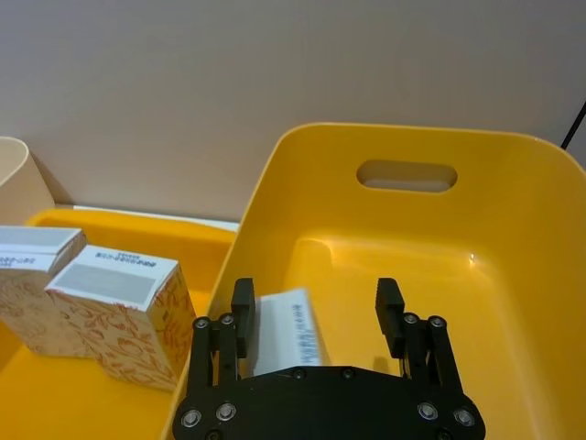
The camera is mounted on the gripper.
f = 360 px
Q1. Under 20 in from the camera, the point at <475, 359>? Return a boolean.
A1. True

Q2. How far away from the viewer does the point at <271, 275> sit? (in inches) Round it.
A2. About 10 in

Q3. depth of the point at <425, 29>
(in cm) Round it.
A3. About 22 cm

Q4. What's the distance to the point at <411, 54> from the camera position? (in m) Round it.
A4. About 0.24 m

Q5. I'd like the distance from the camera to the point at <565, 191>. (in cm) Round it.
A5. About 24 cm

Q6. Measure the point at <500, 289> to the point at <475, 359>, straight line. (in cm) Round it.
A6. About 7 cm

